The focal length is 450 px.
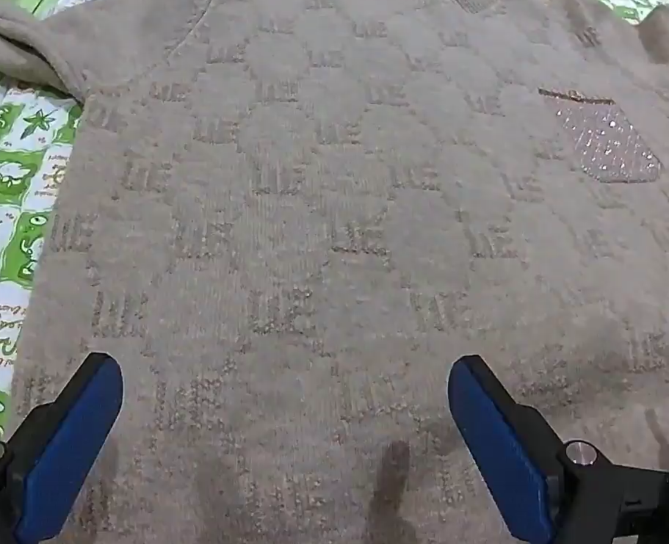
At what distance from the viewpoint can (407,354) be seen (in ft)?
0.563

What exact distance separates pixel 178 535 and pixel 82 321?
9.3cm

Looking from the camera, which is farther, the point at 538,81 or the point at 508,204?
the point at 538,81

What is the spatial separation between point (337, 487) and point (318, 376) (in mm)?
42

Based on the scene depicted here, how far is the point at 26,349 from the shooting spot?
0.155m

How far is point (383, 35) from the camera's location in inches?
11.51

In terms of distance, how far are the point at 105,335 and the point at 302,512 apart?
0.101m

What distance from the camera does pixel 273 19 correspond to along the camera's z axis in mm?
287

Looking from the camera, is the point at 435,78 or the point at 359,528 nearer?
the point at 359,528

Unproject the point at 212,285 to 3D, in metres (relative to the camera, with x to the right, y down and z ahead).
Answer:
(-0.049, 0.006, 0.179)

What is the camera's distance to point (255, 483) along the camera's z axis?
0.140 meters

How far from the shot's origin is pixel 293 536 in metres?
0.133

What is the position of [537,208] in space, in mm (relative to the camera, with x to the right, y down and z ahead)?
(110, -32, 226)

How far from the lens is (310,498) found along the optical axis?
0.140 meters

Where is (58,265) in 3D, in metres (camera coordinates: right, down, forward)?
(-0.122, -0.001, 0.175)

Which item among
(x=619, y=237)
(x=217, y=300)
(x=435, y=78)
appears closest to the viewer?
(x=217, y=300)

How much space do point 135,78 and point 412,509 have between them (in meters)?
0.277

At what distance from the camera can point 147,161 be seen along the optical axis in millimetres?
212

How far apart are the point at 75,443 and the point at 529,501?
0.089 meters

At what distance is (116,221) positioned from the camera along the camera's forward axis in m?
0.191

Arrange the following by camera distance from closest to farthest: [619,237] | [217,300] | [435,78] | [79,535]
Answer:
[79,535] < [217,300] < [619,237] < [435,78]

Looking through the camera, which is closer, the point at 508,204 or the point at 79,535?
the point at 79,535

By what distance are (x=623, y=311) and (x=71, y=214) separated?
26.5 cm
